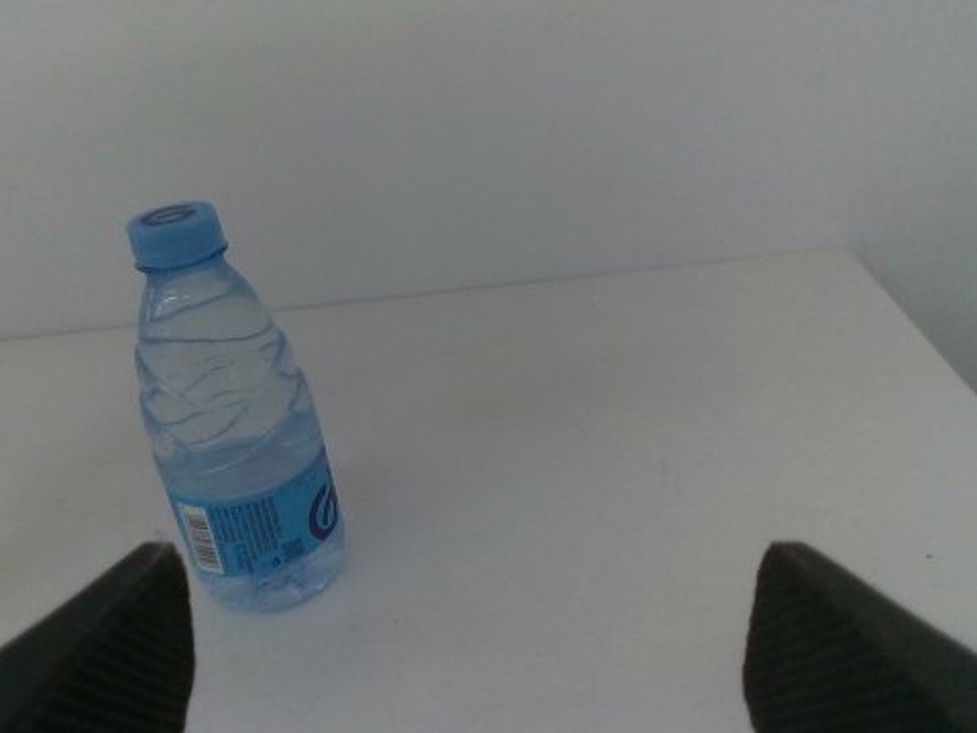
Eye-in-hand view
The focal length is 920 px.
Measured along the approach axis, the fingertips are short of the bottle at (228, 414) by 21 cm.
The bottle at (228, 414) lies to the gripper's left.
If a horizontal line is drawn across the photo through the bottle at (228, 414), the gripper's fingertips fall below it.
